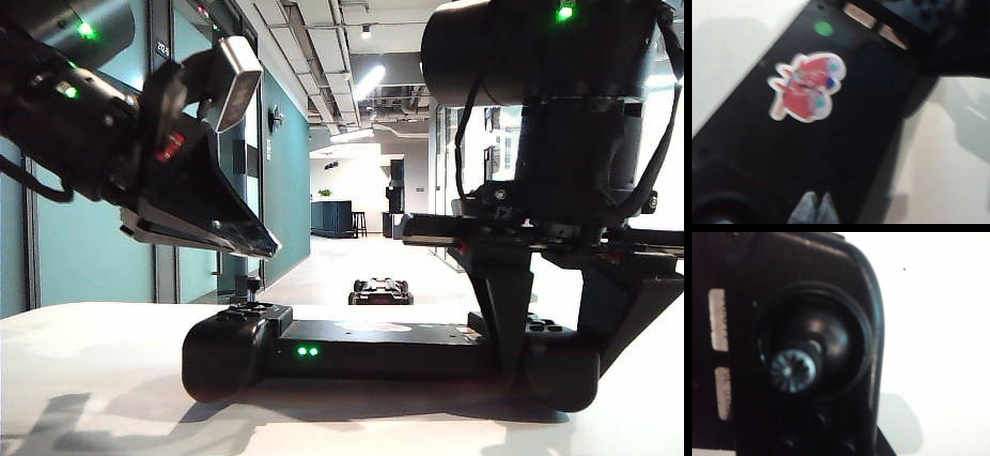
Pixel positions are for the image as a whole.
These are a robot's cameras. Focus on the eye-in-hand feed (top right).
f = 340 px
[request] Q: how far are the fingertips from the red-white sticker at [807, 86]? Round it.
[reply] 9 cm
